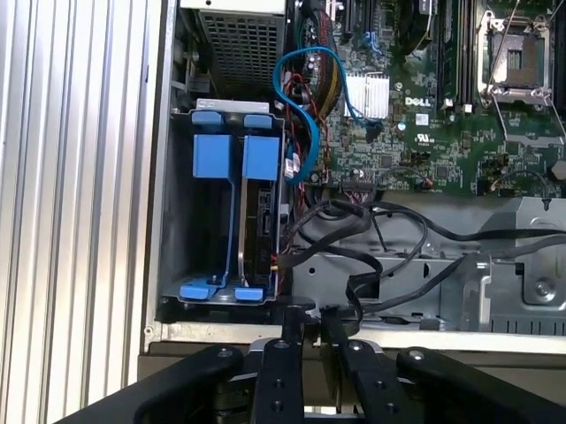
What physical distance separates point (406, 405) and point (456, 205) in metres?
0.327

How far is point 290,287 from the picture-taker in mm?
263

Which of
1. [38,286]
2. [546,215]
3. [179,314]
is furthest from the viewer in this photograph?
[38,286]

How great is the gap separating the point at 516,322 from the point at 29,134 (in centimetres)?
47.8

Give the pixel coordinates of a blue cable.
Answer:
[278,79]

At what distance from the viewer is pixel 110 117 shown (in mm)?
359

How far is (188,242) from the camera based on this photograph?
276 mm

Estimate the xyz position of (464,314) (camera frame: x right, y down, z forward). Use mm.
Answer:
(120, 65, 229)

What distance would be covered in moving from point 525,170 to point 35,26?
1.721ft

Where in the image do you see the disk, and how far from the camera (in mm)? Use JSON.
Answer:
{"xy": [262, 163], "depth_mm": 210}

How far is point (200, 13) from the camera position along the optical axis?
20.6 centimetres

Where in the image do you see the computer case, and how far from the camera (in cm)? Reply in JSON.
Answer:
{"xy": [222, 334], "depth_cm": 19.3}

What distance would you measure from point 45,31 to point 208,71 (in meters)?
0.242

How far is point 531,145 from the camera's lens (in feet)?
1.050

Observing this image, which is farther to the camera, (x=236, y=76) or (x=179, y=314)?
(x=236, y=76)

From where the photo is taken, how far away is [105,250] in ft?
1.158

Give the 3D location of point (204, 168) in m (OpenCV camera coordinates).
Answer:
(-0.046, -0.029, 0.208)

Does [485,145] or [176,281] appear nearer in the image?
[176,281]

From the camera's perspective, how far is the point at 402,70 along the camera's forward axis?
0.354 m

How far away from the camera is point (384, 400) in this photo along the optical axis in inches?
3.36
